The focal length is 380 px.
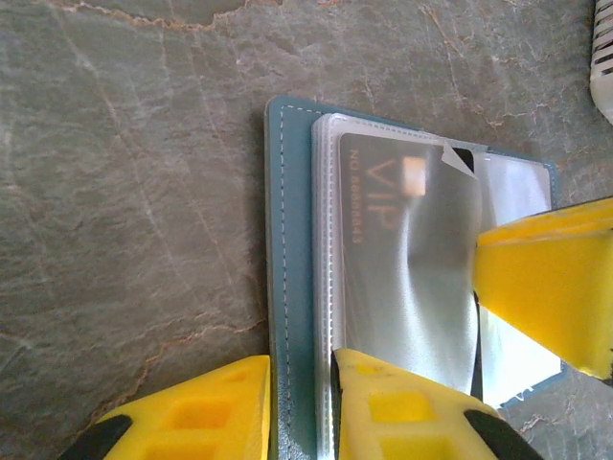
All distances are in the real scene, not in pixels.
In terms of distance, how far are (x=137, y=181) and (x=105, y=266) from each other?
20mm

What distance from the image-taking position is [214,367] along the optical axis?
0.090 metres

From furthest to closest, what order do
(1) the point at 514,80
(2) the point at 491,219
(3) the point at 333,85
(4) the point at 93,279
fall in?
(1) the point at 514,80 > (2) the point at 491,219 > (3) the point at 333,85 > (4) the point at 93,279

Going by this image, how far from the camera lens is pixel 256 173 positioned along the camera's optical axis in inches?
3.95

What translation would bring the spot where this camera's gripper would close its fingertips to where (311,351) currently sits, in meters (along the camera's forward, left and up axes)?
(0.004, -0.001, 0.003)

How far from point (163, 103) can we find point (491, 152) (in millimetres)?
126

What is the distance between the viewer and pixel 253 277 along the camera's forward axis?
0.098m

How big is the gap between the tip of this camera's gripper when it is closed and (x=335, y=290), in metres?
0.021

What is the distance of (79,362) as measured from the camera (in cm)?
7.6

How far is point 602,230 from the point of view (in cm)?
8.7

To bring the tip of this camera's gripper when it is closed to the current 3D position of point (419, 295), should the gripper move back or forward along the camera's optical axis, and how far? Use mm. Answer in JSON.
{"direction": "forward", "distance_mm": 20}

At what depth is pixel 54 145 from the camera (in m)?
0.076

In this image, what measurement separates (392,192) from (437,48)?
0.253 feet

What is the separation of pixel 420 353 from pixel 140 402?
0.080 meters

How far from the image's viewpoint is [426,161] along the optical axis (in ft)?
0.390

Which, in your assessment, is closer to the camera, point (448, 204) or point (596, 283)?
point (596, 283)

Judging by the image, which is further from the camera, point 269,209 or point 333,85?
point 333,85

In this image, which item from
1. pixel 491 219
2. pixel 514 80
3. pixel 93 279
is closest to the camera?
pixel 93 279

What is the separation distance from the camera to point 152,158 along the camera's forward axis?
0.086m

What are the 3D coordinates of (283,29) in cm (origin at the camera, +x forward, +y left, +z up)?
(10.8, 0.5, 5.8)

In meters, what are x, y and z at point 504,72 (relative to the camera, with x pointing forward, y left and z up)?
(0.175, -0.095, 0.074)

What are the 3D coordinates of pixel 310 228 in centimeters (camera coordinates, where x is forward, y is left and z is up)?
(9.8, -0.2, 0.1)

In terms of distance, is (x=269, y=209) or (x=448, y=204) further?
(x=448, y=204)

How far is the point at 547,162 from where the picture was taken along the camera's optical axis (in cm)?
17.8

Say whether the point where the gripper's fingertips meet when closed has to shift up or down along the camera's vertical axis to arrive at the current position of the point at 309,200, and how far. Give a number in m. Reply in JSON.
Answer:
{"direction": "up", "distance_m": 0.043}

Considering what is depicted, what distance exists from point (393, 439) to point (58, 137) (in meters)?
0.084

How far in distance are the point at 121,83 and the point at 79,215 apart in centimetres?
3.1
